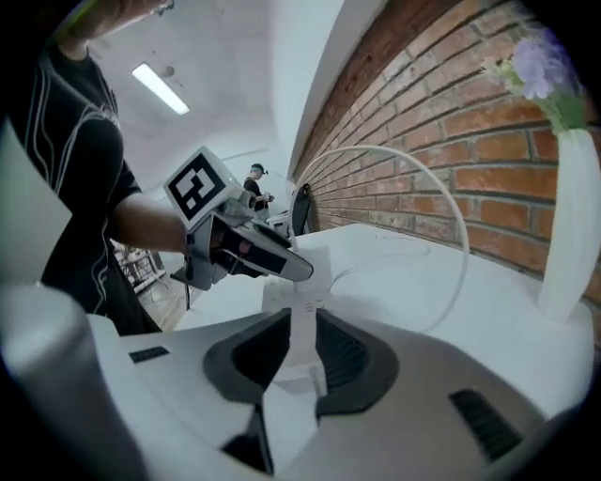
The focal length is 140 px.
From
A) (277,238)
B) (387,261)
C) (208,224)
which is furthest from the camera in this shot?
(387,261)

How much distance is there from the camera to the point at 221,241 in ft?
0.48

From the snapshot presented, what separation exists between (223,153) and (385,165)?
3.11 metres

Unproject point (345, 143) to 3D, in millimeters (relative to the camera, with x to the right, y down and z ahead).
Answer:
(222, -490, 616)

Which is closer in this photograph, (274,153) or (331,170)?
(331,170)

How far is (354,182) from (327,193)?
43.8cm

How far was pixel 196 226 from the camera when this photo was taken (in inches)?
4.74

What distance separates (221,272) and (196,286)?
0.127 feet

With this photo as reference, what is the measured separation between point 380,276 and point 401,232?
0.28 meters

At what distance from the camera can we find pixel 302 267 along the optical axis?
0.16 meters

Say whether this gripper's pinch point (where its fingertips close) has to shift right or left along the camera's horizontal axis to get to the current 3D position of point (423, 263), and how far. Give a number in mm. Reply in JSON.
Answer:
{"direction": "right", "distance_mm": 255}

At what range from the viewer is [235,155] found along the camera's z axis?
2444 mm

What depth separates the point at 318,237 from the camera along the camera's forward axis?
58.6cm

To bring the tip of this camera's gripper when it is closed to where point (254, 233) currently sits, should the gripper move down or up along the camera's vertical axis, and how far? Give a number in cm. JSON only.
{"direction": "up", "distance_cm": 6.0}

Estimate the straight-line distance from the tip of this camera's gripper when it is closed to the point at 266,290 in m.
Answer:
0.18

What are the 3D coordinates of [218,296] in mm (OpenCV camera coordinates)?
(-183, 125, 272)

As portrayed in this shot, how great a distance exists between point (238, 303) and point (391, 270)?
0.30 m

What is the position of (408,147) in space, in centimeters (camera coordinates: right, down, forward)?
(30.3, -25.9, 29.7)

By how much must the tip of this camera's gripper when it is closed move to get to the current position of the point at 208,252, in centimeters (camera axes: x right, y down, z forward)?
(-8.8, -4.0, 2.2)

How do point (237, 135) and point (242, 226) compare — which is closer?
point (242, 226)

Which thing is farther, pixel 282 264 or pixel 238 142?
pixel 238 142

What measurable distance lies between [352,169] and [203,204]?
0.69 metres

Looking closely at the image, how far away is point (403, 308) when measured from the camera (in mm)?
153

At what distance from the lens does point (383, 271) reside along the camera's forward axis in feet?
0.81

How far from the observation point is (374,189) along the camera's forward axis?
0.51 m

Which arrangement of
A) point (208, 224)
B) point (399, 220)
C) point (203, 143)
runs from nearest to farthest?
1. point (208, 224)
2. point (399, 220)
3. point (203, 143)

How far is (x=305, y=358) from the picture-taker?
4.76 inches
